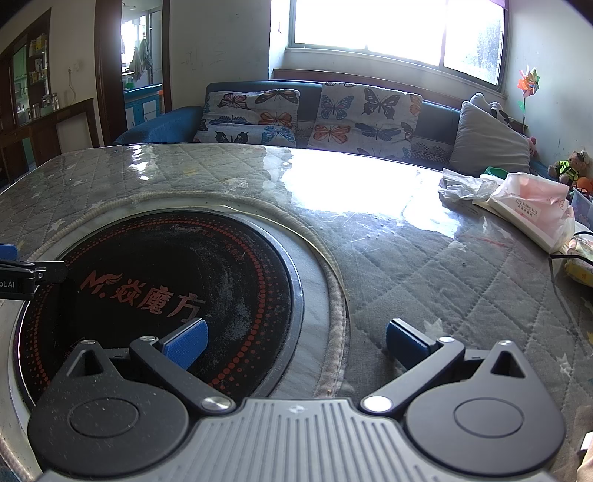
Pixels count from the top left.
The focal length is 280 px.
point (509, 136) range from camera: 126 cm.
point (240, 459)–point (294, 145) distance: 156 cm.
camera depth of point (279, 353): 14 cm.
